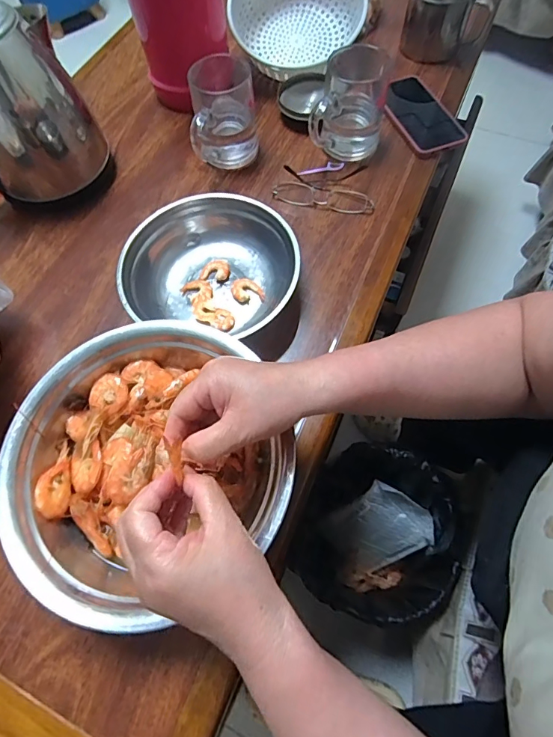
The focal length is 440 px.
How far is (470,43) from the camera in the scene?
2.155 ft

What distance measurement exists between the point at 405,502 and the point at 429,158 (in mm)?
524

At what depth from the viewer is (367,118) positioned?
0.587 m

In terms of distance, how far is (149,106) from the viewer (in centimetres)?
66.5

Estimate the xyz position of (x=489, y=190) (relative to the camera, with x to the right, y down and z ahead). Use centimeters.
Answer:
(58.1, -49.0, 116.1)

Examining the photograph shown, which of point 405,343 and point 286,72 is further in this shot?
point 286,72

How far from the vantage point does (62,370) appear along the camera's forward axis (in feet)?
1.360

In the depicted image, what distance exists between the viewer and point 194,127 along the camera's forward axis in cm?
52.3

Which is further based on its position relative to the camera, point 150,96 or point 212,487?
point 150,96

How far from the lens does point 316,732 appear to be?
0.266m

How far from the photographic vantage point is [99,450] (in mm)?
416

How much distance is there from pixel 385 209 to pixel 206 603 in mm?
491

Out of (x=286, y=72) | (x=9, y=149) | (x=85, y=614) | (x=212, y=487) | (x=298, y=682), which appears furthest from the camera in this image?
(x=286, y=72)

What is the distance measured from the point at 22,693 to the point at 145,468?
20.8cm

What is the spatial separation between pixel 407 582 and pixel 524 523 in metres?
0.453

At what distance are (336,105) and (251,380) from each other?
0.410 meters

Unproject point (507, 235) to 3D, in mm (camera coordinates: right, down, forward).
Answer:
(605, -354, 1127)

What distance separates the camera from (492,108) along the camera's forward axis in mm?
1229

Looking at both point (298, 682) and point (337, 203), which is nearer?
point (298, 682)

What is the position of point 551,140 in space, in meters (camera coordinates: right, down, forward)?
(0.774, -0.648, 1.192)

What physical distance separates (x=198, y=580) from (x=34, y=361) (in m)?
0.358

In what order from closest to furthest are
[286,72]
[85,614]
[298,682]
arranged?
[298,682] → [85,614] → [286,72]

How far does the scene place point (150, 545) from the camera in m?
0.273
